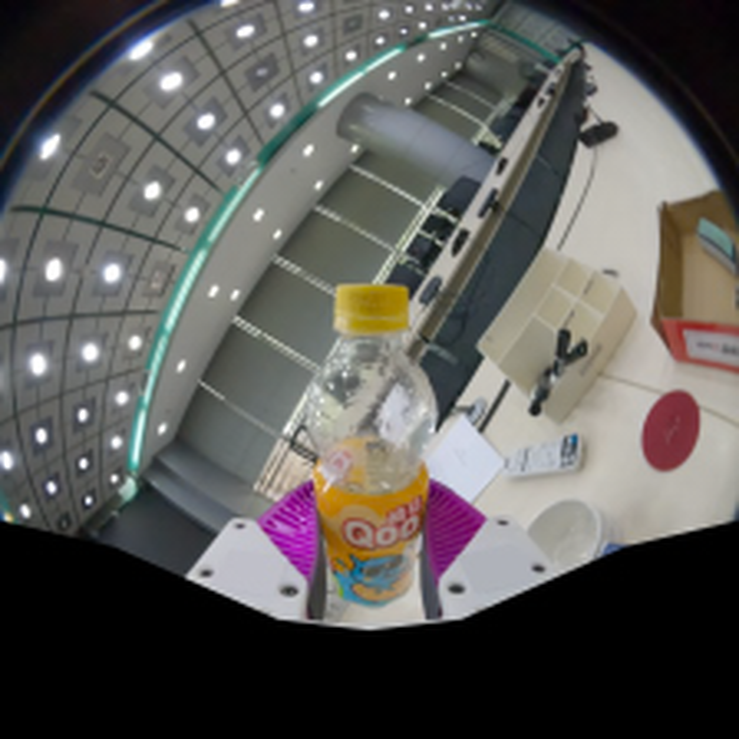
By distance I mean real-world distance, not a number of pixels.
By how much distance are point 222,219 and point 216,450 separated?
412.3cm

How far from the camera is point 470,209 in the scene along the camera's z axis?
83.80 inches

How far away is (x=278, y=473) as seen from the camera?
5016mm

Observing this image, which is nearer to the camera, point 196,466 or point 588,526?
point 588,526

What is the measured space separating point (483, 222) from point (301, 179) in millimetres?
3591

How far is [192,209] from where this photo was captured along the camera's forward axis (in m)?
2.07

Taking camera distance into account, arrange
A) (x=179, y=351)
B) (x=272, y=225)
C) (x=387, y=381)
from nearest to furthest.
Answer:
(x=387, y=381)
(x=179, y=351)
(x=272, y=225)

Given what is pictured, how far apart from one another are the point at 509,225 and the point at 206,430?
5648 millimetres

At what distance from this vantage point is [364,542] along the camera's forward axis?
113 mm

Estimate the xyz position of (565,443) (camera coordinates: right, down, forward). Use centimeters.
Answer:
(24.1, 9.2, 28.5)

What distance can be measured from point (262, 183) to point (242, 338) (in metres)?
2.92

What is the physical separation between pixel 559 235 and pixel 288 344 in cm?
497.2

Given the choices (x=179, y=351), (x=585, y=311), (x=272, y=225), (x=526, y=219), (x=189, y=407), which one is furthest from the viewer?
(x=189, y=407)

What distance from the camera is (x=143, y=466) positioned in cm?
349.4

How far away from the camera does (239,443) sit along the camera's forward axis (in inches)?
194.41

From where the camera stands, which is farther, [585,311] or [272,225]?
[272,225]

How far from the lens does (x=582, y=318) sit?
0.31m

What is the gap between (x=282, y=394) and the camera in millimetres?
5090

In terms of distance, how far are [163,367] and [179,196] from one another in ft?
7.73

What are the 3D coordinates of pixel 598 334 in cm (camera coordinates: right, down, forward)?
(29.4, -4.3, 28.0)

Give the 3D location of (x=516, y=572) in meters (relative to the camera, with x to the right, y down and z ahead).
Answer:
(0.050, 0.069, 0.069)

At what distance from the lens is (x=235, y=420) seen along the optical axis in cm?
493.9

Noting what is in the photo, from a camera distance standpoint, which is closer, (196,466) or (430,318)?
(430,318)
